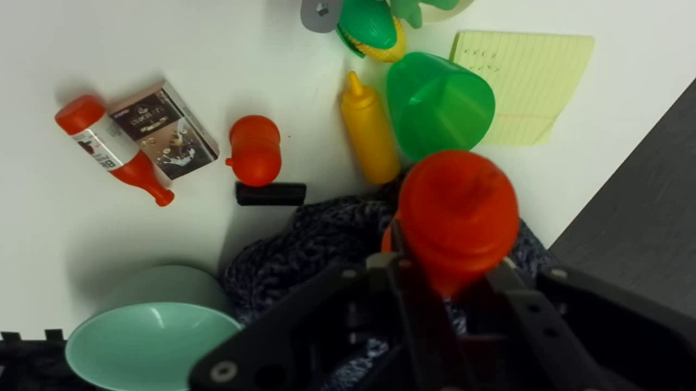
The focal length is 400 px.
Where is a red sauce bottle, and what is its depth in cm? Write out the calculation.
Position in the image: (460, 209)
Edges: (421, 161), (492, 268)
Apparent span = sqrt((492 - 421)^2 + (268 - 161)^2) = 128 px
Physical span: about 4.0 cm
Distance from the camera = focal length * physical span / apparent span = 400 * 4.0 / 128 = 12.5 cm
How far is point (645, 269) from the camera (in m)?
0.686
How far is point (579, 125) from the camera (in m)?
0.441
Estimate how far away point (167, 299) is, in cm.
36.4
